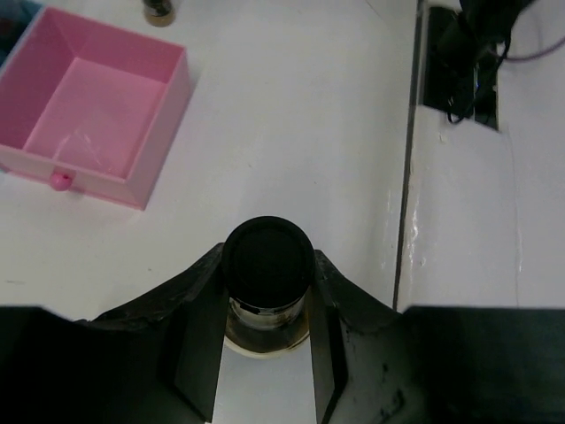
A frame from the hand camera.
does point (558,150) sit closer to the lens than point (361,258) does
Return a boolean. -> False
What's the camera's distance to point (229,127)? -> 0.423 m, roughly.
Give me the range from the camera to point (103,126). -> Estimated at 0.395 m.
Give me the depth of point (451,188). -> Depth: 0.438 m.
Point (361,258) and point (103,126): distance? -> About 0.330 m, straight-line.
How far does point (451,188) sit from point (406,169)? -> Looks like 0.061 m.
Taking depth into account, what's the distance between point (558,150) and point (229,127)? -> Around 0.465 m, point to point.
